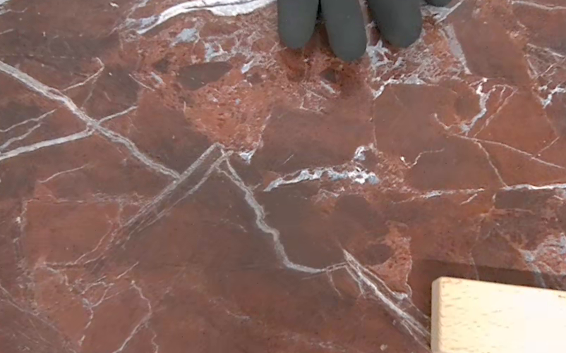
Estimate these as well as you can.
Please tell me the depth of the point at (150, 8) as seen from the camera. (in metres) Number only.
0.273

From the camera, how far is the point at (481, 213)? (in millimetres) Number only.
221

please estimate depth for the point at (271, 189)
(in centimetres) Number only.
23.0

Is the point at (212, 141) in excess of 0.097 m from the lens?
Yes.

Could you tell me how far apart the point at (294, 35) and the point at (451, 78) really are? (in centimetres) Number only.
8.6

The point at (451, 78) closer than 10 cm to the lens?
No.

